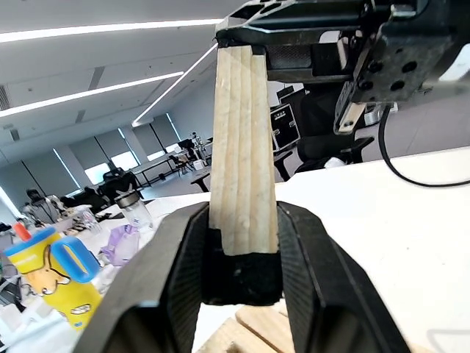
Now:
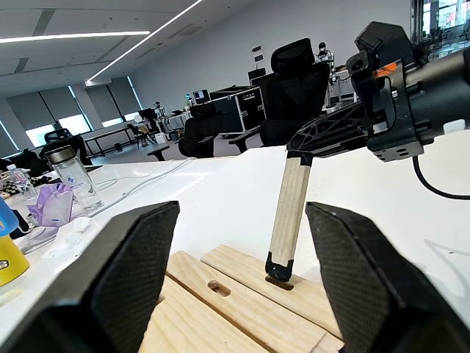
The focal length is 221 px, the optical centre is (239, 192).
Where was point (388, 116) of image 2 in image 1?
moved
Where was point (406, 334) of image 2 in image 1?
on the gripper
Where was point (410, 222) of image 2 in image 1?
out of view
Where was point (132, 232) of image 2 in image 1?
on the gripper
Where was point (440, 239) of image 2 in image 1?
out of view
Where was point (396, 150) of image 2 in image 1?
moved
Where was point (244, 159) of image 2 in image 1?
[293, 186]
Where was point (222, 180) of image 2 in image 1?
hidden
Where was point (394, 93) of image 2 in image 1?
moved
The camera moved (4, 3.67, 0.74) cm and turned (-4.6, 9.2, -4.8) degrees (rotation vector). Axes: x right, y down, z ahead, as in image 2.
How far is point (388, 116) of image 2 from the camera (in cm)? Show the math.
Match in image 1: it moved, so can't triangulate
Depth by eye ~ 15.1 cm
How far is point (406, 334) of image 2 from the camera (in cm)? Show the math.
Match in image 1: it moves with the camera, so can't triangulate
Depth by eye ~ 4.8 cm
